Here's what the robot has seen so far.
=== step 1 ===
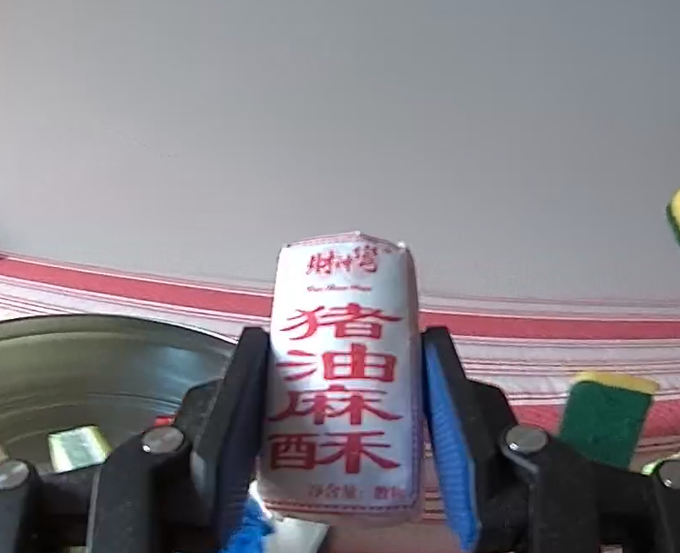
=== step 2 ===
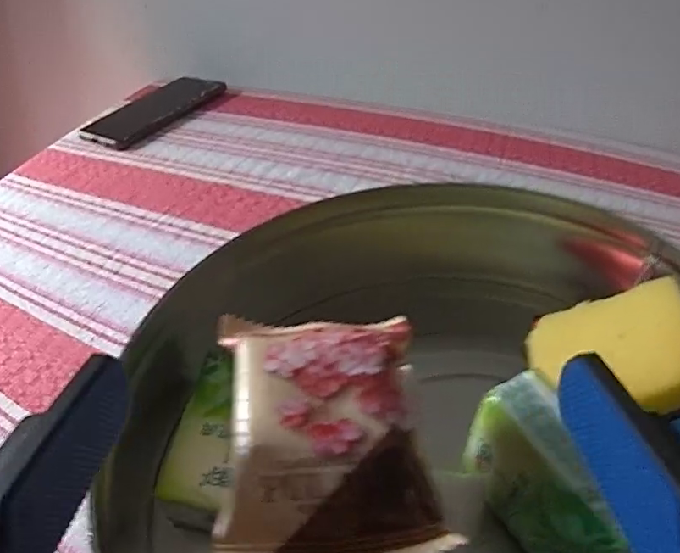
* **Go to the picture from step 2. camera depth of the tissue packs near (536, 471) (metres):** 0.150
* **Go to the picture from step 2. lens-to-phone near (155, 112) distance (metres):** 0.471
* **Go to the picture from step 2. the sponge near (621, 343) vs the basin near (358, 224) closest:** sponge
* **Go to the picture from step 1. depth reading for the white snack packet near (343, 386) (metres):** 0.107
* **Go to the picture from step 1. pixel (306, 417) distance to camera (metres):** 0.105
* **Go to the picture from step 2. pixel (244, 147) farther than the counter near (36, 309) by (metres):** 0.155
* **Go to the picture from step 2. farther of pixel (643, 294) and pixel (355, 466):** pixel (643, 294)
